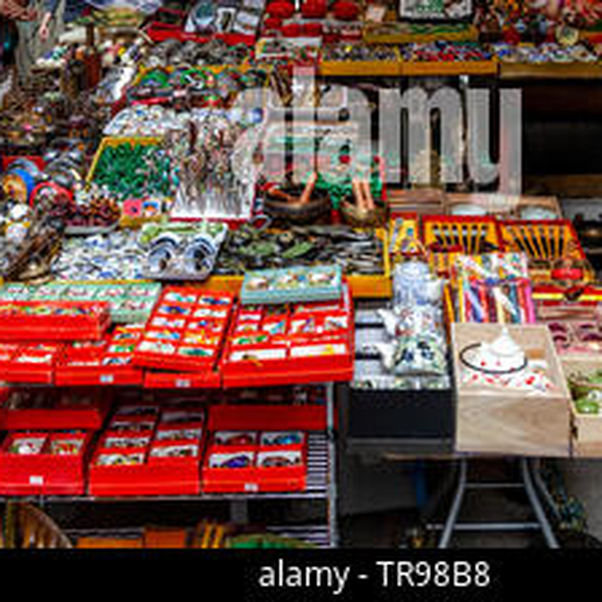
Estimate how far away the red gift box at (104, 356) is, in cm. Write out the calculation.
Edge pixels: (54, 372), (143, 372)
Real size ≈ 22.0 cm
Size in pixels = 143 - 54 = 89 px
Focal length ≈ 1240 px
Depth = focal length · real size / size in pixels = 1240 · 22.0 / 89 = 306.5 cm
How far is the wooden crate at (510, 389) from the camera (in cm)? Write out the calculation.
Edge pixels: (510, 324), (510, 456)
Real size ≈ 32.1 cm
Size in pixels = 456 - 324 = 132 px
Depth = focal length · real size / size in pixels = 1240 · 32.1 / 132 = 301.5 cm
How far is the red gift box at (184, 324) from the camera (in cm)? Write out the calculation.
Edge pixels: (133, 361), (233, 299)
Real size ≈ 30.1 cm
Size in pixels = √((233 - 133)² + (361 - 299)²) = 118 px
Depth = focal length · real size / size in pixels = 1240 · 30.1 / 118 = 316.3 cm
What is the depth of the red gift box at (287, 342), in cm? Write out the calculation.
Edge pixels: (224, 342), (354, 342)
Real size ≈ 32.9 cm
Size in pixels = 354 - 224 = 130 px
Depth = focal length · real size / size in pixels = 1240 · 32.9 / 130 = 313.8 cm
